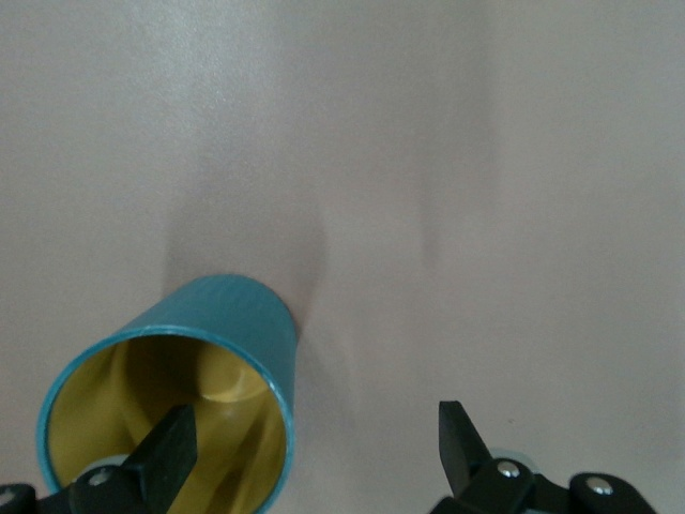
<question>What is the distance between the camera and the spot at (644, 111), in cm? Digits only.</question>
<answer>22.4</answer>
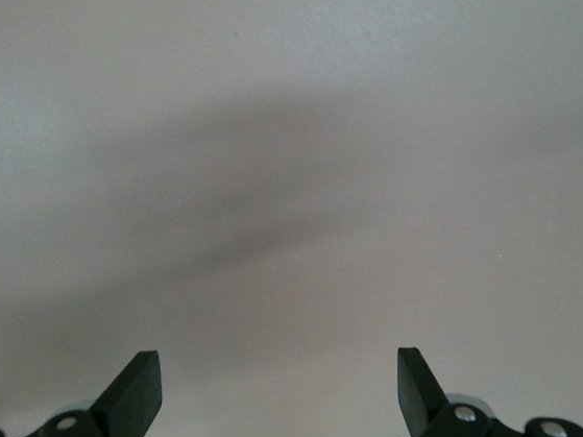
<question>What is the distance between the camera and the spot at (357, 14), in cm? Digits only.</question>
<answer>33.3</answer>
